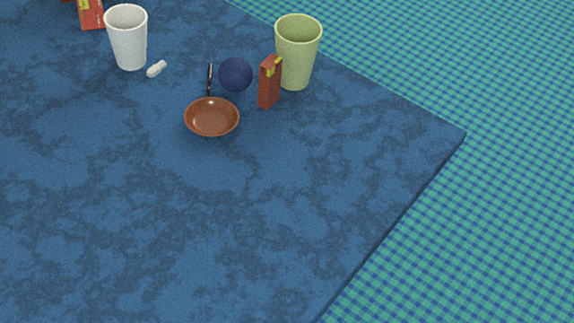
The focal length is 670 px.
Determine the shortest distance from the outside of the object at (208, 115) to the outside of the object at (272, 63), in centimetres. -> 4
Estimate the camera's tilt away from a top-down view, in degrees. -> 41
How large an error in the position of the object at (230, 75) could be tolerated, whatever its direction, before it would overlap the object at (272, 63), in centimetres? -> 2
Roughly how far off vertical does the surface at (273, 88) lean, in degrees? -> 0
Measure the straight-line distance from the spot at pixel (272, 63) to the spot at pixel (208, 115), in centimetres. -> 13
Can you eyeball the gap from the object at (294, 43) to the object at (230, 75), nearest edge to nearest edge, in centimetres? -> 4
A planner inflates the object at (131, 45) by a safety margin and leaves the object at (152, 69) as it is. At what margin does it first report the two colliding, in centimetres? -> 2
